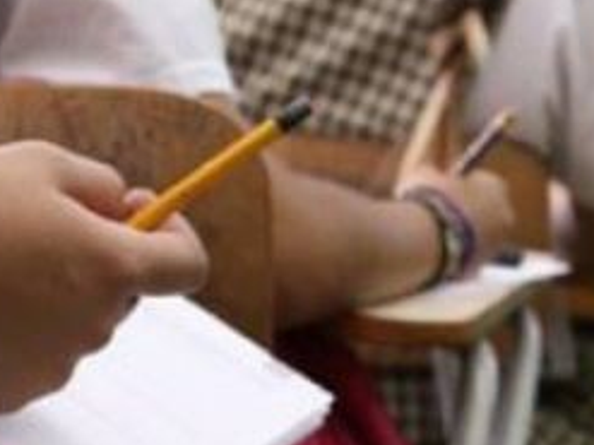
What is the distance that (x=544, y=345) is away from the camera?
1.83m

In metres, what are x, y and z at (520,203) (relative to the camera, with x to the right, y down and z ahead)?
(0.18, -0.02, 1.66)

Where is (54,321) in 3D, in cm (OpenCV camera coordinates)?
(-7, 3, 62)

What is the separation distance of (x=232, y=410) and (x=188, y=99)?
137mm

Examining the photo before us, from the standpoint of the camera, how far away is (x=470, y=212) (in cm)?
131

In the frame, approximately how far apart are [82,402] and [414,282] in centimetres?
50

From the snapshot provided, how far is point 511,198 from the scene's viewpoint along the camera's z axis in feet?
5.38

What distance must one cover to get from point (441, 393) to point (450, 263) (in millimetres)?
386

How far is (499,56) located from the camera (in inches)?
70.2

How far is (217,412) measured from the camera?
76cm

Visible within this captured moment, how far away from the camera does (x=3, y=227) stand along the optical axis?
23.2 inches

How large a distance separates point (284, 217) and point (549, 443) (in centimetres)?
83

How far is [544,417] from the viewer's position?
1.83m

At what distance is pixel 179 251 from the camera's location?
2.17 feet

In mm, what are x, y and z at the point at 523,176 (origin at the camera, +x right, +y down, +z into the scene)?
(182, -37, 1663)

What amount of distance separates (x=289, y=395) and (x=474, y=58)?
901 mm

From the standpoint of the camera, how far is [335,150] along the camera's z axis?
5.11 feet

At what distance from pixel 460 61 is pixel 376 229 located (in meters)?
0.59
